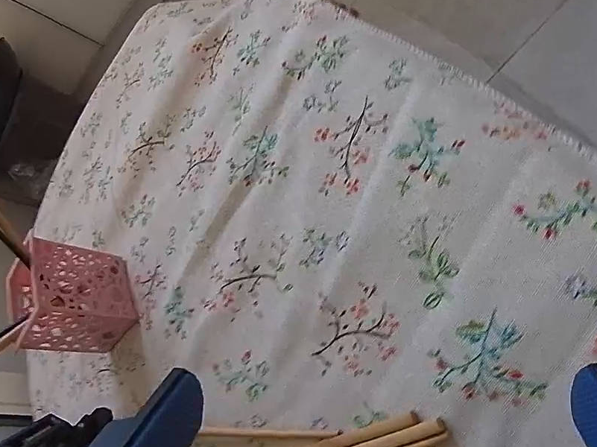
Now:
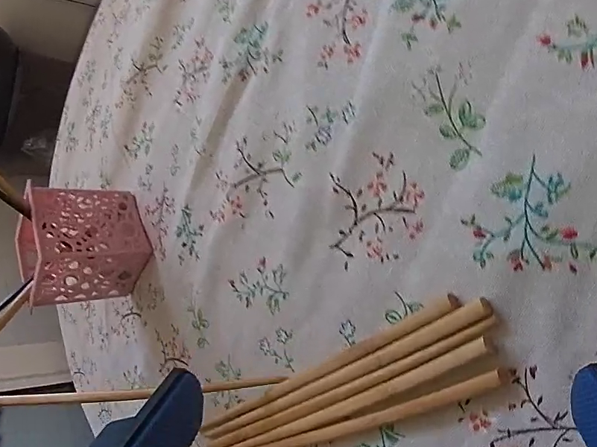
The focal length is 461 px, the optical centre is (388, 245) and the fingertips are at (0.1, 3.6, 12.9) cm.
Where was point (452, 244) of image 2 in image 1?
[417, 370]
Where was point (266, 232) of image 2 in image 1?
[253, 330]
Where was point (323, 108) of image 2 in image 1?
[320, 232]
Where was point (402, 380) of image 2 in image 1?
out of view
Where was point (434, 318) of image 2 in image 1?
[396, 429]
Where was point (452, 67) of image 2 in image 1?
[437, 219]
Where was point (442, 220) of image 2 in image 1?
[411, 349]
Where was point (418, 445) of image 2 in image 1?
out of view
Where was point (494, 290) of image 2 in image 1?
[448, 413]
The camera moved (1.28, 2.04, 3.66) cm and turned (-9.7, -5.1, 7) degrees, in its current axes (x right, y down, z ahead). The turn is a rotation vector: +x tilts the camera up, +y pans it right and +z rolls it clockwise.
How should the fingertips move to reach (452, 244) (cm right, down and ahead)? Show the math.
Same point in image 1: (417, 370)
Lens distortion: too large to triangulate
Estimated depth ~ 18.6 cm
Right of the camera = (x - centre x) * depth / focal length = (452 - 388) * 18.6 / 461 = 2.6 cm
Down from the camera = (y - centre y) * depth / focal length = (244 - 245) * 18.6 / 461 = 0.0 cm
Offset = (right, down, depth) - fingertips = (2.6, 0.0, 18.6) - (0.1, 3.6, 12.9) = (2.5, -3.6, 5.7) cm
If I closed now, would that point be between the fingertips? no
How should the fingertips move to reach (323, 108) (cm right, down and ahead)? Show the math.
Same point in image 1: (320, 232)
Lens distortion: too large to triangulate
Estimated depth ~ 22.3 cm
Right of the camera ~ -3.2 cm
Down from the camera ~ -6.9 cm
Offset = (right, down, depth) - fingertips = (-3.2, -6.9, 22.3) - (0.1, 3.6, 12.9) = (-3.3, -10.5, 9.4) cm
If I closed now, would that point be between the fingertips? no
